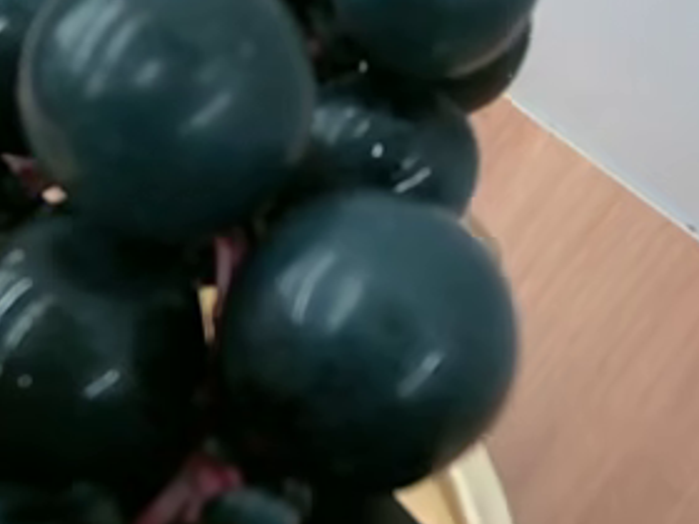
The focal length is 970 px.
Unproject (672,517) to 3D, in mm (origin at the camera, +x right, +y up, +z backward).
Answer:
(92, -73, -287)

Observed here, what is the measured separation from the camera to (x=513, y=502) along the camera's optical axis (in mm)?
284

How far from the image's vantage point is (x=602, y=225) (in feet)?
1.06

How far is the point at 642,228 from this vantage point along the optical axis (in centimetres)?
32.5

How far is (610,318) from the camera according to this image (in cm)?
31.1

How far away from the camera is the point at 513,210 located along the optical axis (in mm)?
323

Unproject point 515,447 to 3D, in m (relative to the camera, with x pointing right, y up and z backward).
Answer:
(0.048, -0.054, -0.290)

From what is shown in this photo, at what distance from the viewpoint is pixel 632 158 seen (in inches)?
12.58

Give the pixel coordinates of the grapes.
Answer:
[185, 248]

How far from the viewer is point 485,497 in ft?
0.68

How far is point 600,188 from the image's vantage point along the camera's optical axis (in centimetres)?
33.0
